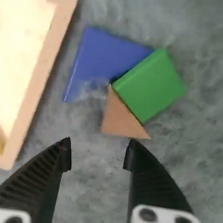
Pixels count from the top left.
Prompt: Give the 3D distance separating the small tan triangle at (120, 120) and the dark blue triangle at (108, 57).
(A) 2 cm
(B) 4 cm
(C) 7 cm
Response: (B)

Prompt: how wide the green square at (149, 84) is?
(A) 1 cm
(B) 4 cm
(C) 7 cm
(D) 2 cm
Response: (B)

